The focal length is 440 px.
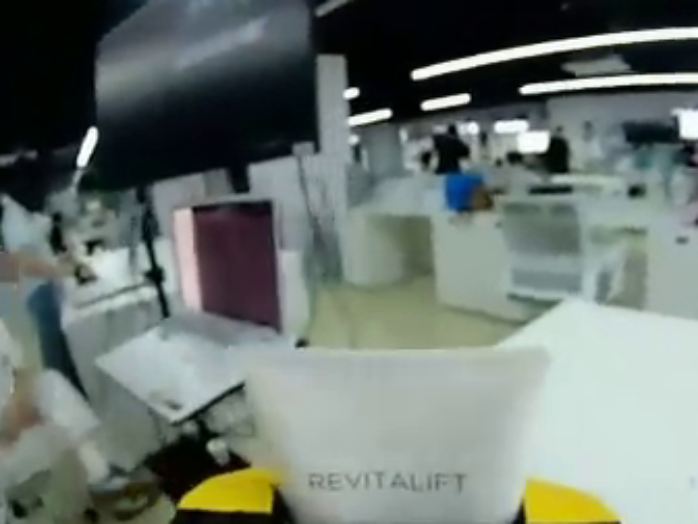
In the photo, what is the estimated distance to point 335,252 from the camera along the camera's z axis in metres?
4.361

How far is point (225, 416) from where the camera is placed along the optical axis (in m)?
2.025

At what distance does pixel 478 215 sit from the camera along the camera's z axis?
2.715m

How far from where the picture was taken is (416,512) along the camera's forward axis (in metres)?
0.078

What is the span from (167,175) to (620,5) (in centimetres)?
440.3

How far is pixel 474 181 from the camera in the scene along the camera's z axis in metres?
2.885

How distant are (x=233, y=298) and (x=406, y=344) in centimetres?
205.5

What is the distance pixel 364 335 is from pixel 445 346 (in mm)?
586

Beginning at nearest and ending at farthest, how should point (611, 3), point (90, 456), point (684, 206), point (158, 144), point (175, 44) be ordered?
point (175, 44) → point (158, 144) → point (90, 456) → point (684, 206) → point (611, 3)

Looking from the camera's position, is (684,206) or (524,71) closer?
(684,206)

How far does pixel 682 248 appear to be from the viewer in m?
1.749

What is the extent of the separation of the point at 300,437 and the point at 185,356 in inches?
27.73

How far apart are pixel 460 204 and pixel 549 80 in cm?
271.7

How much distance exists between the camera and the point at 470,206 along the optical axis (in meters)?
2.900

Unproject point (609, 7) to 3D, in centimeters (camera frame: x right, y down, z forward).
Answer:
(242.9, -252.8, 320.2)

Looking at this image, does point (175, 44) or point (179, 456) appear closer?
point (175, 44)

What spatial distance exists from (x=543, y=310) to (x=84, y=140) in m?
4.302

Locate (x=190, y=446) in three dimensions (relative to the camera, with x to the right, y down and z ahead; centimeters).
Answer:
(-69.2, 76.5, 167.3)

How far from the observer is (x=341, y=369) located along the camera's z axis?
8.0cm

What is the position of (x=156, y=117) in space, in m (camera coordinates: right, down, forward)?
(-0.346, -0.254, 0.702)

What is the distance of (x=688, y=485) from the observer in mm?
374

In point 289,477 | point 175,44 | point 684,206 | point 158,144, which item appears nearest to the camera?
point 289,477

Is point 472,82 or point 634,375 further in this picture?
point 472,82
